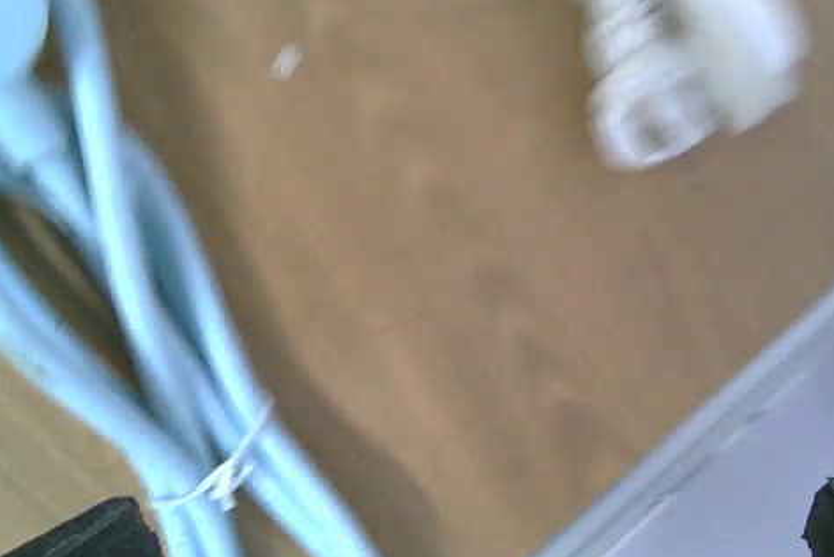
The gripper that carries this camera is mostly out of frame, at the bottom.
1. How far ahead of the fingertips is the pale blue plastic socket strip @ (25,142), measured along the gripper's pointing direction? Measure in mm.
Close to 54 millimetres.
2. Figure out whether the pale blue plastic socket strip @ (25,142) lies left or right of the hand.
The pale blue plastic socket strip @ (25,142)? left.
